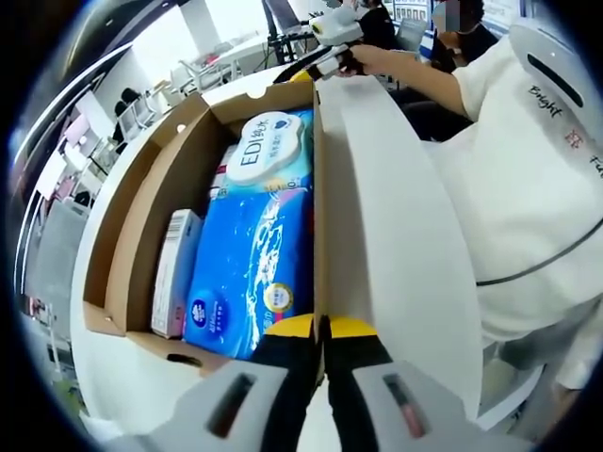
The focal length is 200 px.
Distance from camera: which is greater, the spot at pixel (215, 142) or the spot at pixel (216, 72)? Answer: the spot at pixel (216, 72)
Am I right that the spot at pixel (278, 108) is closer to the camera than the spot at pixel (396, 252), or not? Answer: no
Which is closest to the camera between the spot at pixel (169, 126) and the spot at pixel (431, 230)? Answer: the spot at pixel (431, 230)
